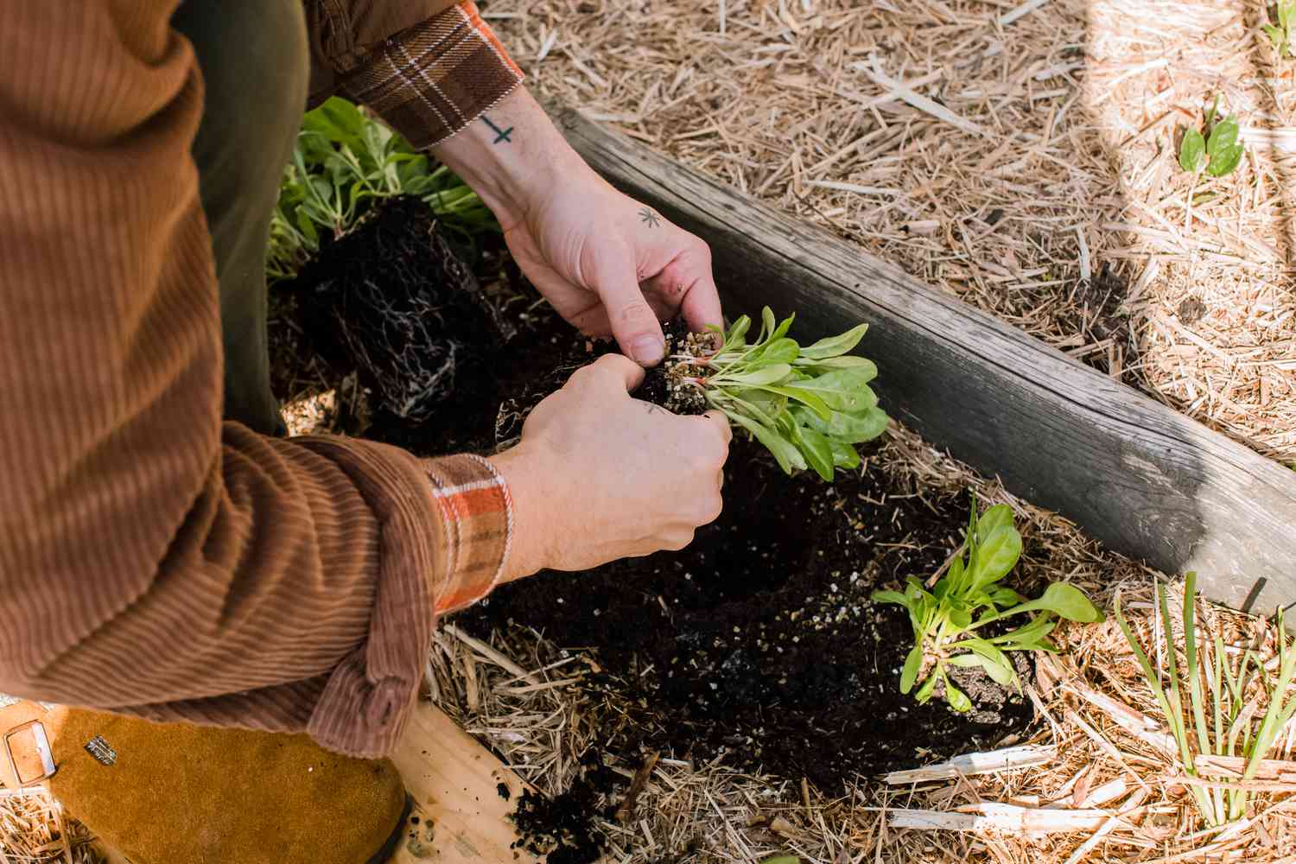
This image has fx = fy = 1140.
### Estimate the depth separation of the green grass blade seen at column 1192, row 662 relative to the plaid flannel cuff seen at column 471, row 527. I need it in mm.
173 mm

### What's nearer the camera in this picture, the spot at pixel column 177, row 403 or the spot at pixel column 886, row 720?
the spot at pixel column 177, row 403

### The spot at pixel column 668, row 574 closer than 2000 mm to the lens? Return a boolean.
true

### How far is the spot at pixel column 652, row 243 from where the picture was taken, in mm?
807 mm

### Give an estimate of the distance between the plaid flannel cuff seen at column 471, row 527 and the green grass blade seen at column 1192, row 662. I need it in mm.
509 mm

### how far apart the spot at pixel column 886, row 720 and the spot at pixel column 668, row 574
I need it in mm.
191 mm

